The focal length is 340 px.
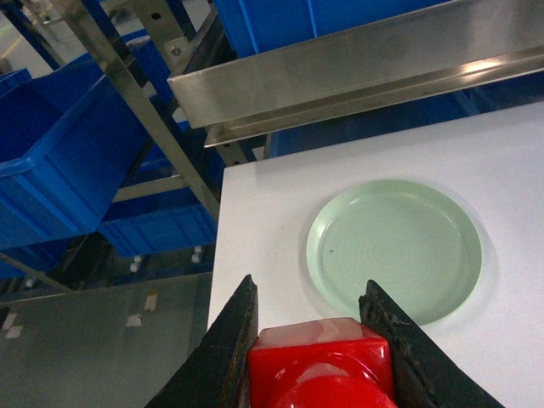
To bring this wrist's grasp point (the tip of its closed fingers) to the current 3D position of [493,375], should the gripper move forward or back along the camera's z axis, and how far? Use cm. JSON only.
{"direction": "forward", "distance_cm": 18.4}

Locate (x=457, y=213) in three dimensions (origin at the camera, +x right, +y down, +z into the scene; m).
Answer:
(0.194, 0.003, 0.366)

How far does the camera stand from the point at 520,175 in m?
0.39

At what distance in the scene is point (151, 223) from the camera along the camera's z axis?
0.98m

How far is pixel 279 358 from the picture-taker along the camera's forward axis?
7.5 cm

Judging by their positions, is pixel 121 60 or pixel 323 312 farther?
pixel 121 60

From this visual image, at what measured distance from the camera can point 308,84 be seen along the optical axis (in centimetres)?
37.3

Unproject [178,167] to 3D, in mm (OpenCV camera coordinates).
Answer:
(-175, -78, 601)

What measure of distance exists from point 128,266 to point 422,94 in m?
1.24

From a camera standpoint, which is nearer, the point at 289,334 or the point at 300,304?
the point at 289,334

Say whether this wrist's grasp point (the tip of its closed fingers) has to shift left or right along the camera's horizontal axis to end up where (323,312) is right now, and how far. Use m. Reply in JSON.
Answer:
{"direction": "right", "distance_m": 0.038}

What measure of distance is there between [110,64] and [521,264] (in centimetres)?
54.1

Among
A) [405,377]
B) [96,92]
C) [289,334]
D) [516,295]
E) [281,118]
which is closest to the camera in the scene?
[405,377]

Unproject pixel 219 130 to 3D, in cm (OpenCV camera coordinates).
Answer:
(-7.4, -10.3, 43.6)

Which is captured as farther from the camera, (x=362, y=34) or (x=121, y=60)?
(x=121, y=60)

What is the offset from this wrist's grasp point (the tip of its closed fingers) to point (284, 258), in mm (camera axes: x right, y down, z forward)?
(-1, 34, 303)

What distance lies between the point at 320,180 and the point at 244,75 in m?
0.17

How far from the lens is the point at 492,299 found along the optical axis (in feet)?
1.04

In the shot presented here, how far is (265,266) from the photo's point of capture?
40.6 centimetres

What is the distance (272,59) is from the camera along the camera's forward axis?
35.3cm

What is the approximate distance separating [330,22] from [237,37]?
0.305 feet

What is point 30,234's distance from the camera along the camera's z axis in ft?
1.95

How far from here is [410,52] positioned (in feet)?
1.14

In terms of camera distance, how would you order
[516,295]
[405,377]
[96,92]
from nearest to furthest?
[405,377], [516,295], [96,92]

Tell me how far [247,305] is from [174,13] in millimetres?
423

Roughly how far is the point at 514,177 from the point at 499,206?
0.05 m

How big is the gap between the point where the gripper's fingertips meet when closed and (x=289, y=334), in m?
0.02
